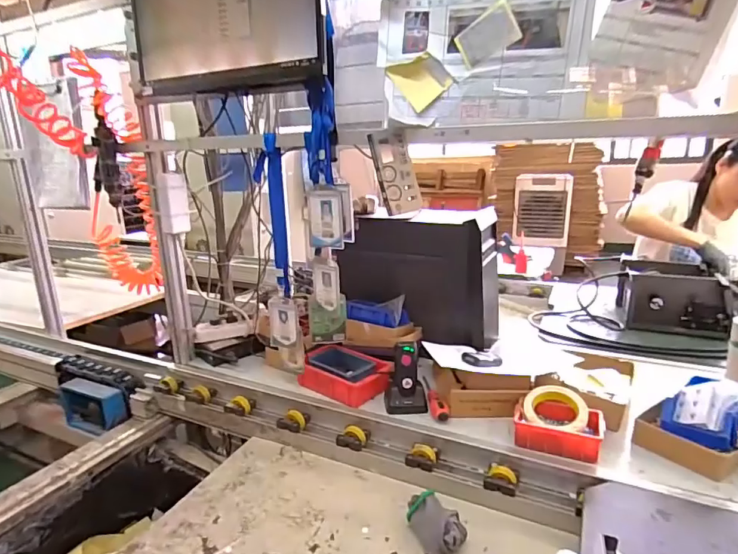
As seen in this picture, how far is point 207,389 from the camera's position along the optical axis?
113.2 centimetres

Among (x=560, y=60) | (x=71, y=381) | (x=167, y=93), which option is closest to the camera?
(x=560, y=60)

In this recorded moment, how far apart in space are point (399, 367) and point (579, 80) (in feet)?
1.985

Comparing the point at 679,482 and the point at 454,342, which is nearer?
the point at 679,482

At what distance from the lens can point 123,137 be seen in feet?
3.684

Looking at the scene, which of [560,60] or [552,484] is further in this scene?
[552,484]

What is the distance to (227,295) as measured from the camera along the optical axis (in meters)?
1.432

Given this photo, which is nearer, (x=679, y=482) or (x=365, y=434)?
(x=679, y=482)

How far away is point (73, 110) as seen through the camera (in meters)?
1.112

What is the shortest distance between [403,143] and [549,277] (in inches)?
61.59

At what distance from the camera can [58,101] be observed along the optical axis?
1.142 m

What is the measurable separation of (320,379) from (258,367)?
22.7cm

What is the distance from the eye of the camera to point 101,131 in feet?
3.565

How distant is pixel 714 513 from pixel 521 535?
0.280m

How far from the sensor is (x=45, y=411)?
1.451 metres

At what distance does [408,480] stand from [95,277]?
7.383 feet

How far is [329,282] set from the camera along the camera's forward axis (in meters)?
0.923

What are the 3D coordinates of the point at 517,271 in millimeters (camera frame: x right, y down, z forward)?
(671, -23, 2120)

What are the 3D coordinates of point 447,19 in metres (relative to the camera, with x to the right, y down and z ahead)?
(0.119, -0.391, 0.720)

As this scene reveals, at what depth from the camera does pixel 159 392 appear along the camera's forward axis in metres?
1.185

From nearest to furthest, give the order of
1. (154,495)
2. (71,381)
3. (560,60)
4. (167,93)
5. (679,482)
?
(560,60), (679,482), (167,93), (154,495), (71,381)

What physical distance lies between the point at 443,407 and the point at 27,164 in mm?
1302

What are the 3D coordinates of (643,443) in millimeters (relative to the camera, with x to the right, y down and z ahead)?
(486, 295, 832)
